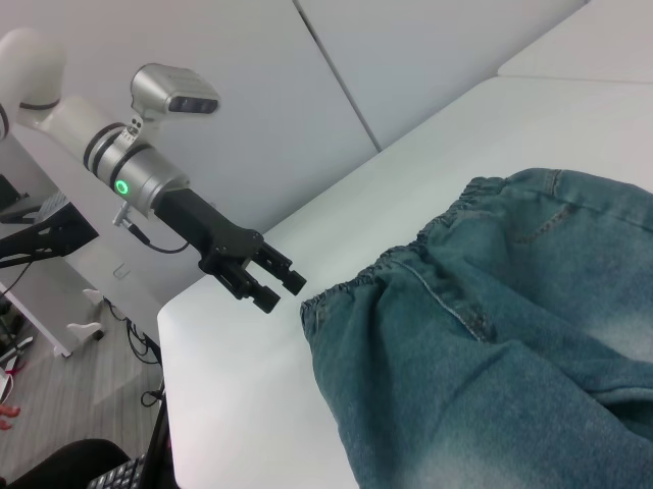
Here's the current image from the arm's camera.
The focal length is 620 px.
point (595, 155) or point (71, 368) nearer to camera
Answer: point (595, 155)
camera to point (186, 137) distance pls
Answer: about 881mm
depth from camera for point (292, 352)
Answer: about 621mm
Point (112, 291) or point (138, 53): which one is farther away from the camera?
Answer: point (112, 291)
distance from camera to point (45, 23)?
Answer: about 772mm
